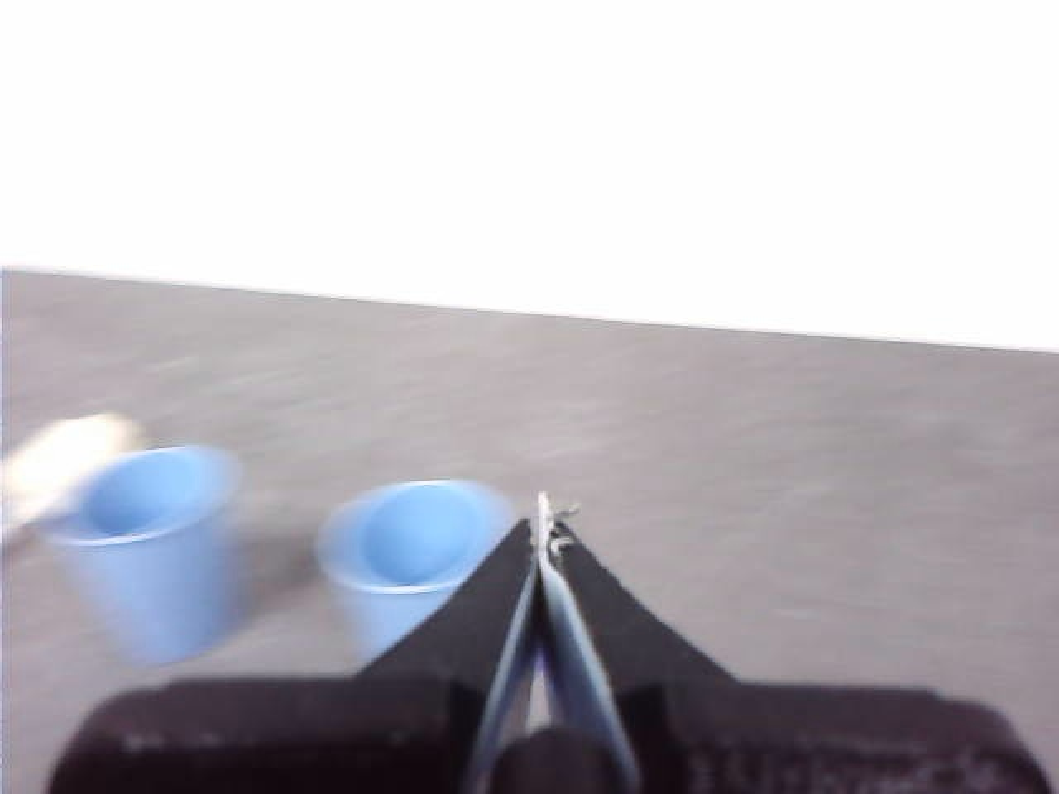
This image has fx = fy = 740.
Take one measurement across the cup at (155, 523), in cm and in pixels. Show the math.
Physical size ~ 12.3 cm
Opposite edges: (115, 460), (225, 633)
Size in pixels = sqrt((225 - 115)**2 + (633 - 460)**2) = 205 px
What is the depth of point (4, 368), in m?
0.729
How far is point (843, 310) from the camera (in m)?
0.775
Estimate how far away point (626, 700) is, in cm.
7.1
